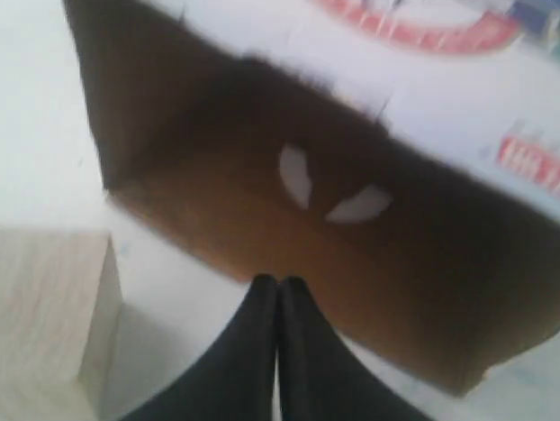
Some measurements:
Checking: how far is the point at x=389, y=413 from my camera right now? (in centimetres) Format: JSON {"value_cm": 6.4}
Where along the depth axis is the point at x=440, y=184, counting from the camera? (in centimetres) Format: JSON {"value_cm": 33.6}
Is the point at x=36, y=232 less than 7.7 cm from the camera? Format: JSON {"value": false}
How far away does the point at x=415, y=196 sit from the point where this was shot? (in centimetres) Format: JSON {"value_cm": 32.3}
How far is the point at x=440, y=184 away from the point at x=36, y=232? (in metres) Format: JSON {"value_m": 0.270}
